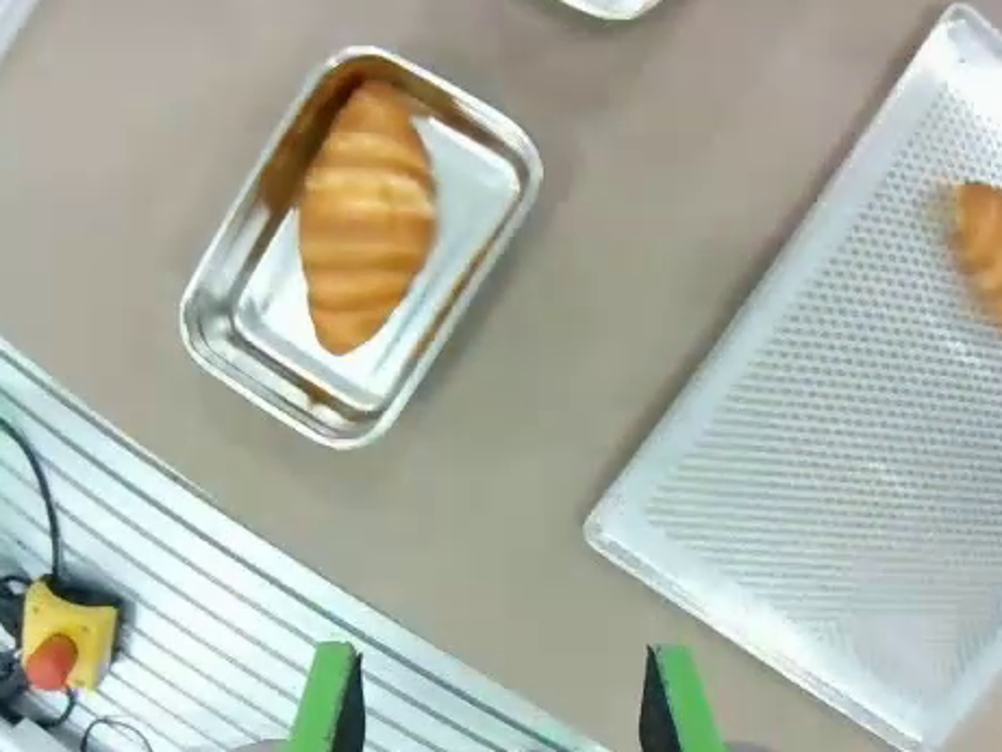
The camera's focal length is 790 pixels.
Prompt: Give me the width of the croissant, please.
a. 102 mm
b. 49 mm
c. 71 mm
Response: c

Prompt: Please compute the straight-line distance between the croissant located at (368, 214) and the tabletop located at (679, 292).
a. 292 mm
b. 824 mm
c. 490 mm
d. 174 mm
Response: d

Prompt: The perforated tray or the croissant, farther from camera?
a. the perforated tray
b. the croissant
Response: a

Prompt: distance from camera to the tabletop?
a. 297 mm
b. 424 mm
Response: b

